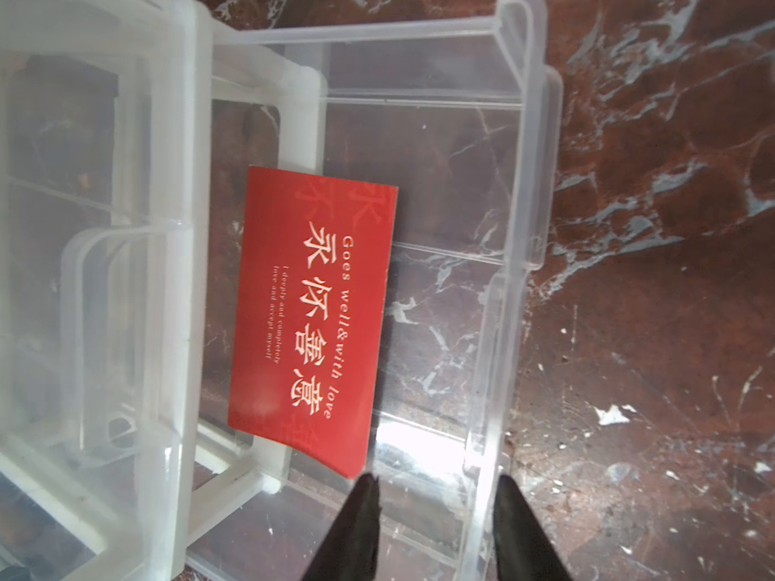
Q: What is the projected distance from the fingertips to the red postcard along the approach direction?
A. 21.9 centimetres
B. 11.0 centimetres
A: B
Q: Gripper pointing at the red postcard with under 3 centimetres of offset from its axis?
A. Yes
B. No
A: B
